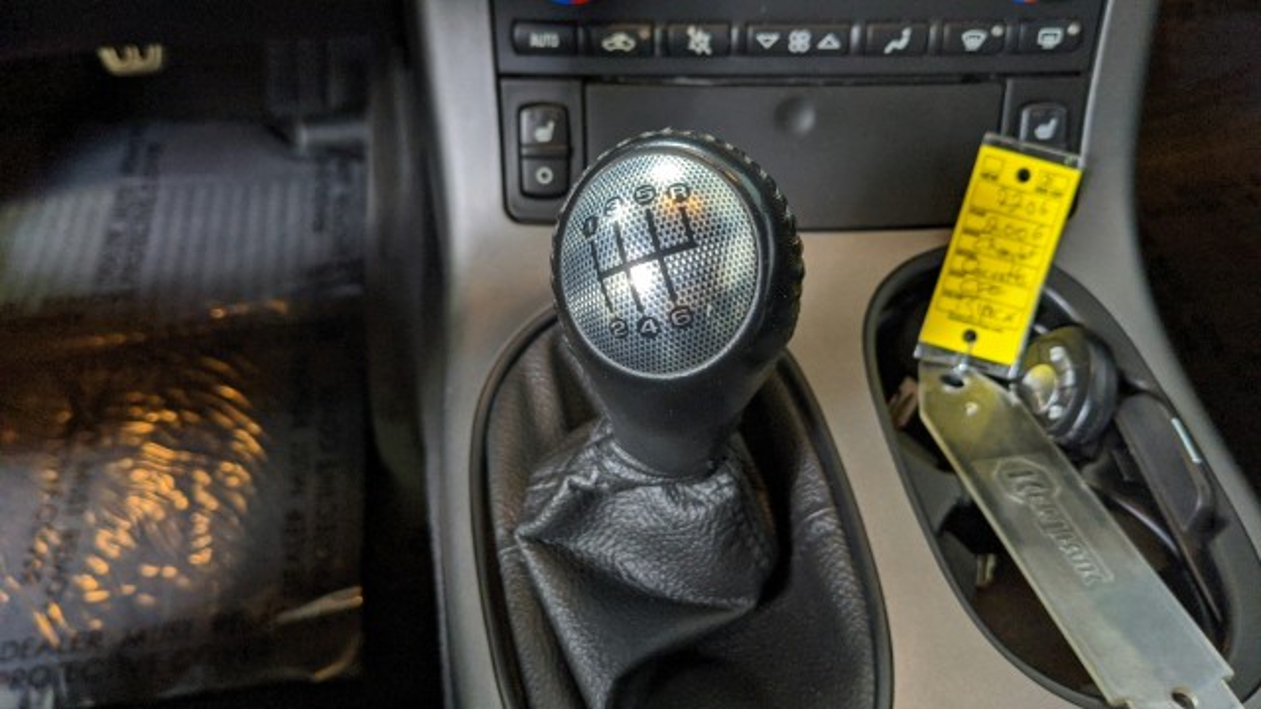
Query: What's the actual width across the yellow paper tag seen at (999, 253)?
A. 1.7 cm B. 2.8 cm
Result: B
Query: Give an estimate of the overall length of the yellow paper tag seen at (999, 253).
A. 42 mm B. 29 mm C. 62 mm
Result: C
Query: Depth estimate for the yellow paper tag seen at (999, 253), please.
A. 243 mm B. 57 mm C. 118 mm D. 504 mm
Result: D
